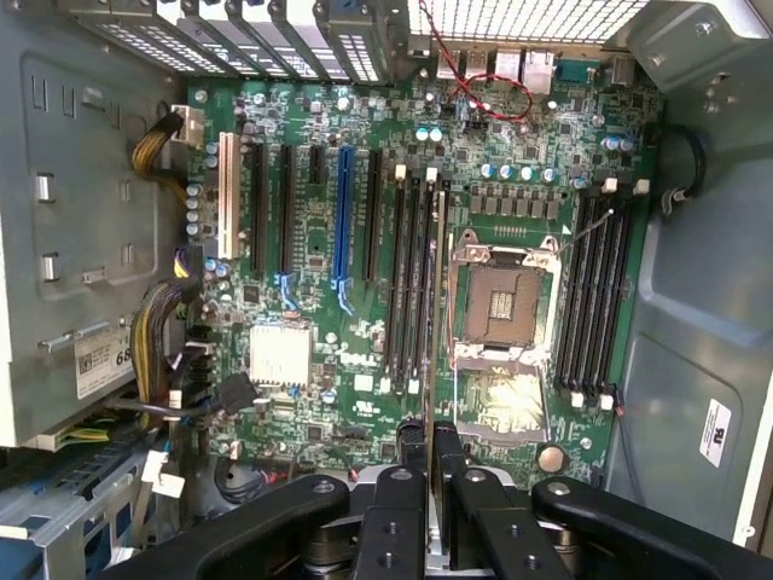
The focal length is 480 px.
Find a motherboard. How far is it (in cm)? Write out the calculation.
Pixel: (336, 196)
Endpoints: (204, 274), (635, 274)
Apparent size = 635 - 204 = 431 px
Physical size ~ 30.3 cm
Depth = focal length * physical size / apparent size = 480 * 30.3 / 431 = 33.7 cm
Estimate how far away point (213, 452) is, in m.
0.379
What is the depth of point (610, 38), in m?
0.259
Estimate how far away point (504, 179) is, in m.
0.322
